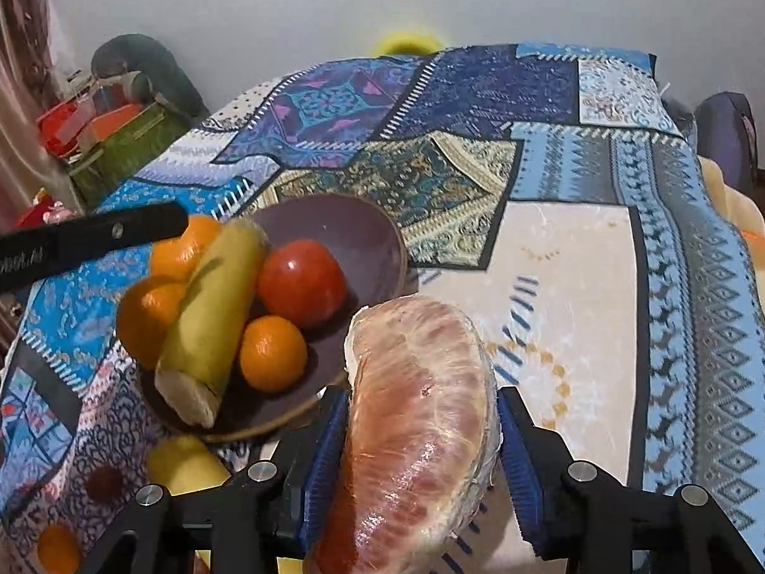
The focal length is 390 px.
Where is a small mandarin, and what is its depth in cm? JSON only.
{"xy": [272, 353], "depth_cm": 17.5}
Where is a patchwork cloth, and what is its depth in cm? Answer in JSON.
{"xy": [587, 277], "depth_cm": 20.7}
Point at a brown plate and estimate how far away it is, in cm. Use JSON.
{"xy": [342, 233], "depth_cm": 25.8}
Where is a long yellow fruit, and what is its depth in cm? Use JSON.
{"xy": [216, 309], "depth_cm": 18.0}
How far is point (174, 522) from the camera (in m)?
0.061
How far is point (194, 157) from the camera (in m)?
0.424
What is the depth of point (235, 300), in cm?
18.8
